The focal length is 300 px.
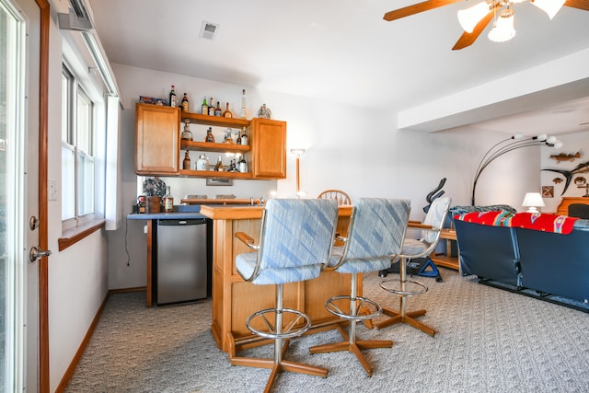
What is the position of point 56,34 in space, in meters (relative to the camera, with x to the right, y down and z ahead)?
(-1.27, -0.86, 1.57)

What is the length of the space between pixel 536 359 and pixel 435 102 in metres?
3.69

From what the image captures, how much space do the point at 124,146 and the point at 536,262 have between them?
464cm

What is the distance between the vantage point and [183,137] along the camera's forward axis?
3539 millimetres

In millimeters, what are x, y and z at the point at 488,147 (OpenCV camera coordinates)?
(4156, -1046, 6336)

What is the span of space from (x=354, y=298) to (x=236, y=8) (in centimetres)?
241

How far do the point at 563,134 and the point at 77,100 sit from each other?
912cm

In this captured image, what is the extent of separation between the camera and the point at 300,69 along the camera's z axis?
350 cm

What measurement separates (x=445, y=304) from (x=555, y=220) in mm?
1269

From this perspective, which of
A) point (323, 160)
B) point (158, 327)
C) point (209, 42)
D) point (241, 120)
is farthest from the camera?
point (323, 160)

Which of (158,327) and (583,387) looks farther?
(158,327)

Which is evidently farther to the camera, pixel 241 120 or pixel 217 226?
pixel 241 120

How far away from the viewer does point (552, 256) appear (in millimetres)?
2875

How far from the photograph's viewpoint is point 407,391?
65.4 inches

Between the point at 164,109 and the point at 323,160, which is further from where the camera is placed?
the point at 323,160

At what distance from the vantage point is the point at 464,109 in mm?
4152

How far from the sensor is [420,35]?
275 centimetres

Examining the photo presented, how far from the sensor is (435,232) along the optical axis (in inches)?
93.4

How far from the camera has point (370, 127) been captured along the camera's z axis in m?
5.02

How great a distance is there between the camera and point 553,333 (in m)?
2.38

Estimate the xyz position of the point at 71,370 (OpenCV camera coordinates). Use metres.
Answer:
(-1.35, 1.05, 1.79)

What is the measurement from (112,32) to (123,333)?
2.68m

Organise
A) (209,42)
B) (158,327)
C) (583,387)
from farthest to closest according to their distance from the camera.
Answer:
(209,42)
(158,327)
(583,387)
